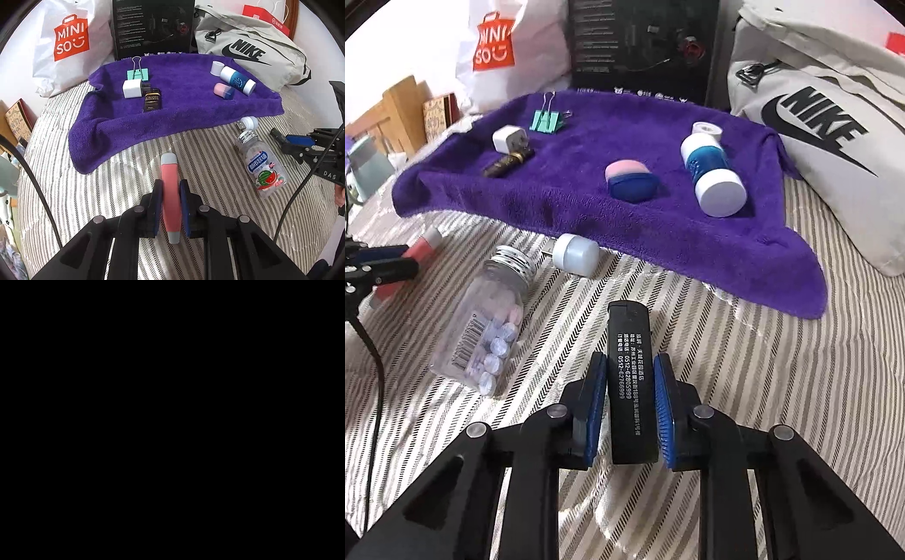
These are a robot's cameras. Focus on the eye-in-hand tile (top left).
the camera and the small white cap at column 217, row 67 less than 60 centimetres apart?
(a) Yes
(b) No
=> (a)
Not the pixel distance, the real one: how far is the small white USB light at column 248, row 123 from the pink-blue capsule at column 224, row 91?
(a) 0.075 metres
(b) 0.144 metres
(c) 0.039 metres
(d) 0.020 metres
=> (a)
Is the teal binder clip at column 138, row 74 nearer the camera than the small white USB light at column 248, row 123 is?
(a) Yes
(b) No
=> (b)
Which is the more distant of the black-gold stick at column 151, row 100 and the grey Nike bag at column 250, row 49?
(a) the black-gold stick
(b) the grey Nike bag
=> (b)
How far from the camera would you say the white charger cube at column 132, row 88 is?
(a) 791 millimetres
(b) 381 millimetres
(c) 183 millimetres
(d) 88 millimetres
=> (c)
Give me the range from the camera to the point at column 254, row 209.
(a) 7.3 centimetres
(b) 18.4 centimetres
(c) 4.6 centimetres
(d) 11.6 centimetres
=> (d)
